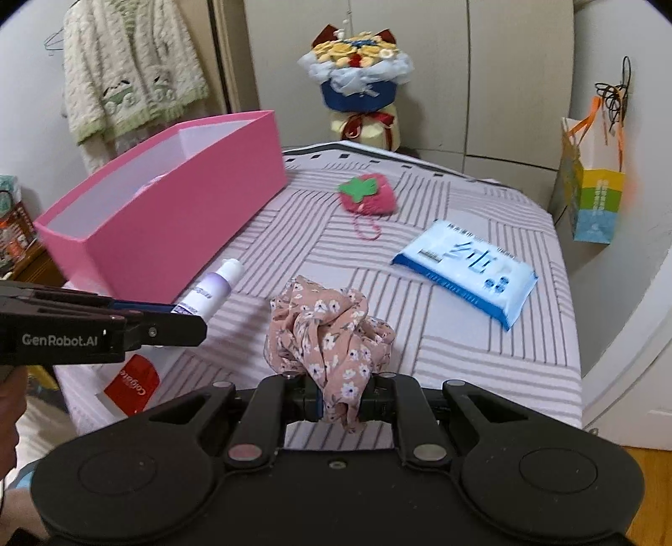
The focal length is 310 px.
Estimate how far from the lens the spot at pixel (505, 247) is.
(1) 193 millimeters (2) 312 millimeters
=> 2
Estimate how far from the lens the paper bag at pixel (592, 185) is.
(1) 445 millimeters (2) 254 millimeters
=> 1
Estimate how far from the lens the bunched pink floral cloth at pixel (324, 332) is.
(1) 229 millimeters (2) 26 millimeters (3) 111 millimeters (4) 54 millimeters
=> 3
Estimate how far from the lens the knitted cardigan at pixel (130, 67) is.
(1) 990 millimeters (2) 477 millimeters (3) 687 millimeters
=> 3
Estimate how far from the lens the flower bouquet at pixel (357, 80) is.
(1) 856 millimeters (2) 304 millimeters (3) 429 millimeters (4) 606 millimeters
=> 4
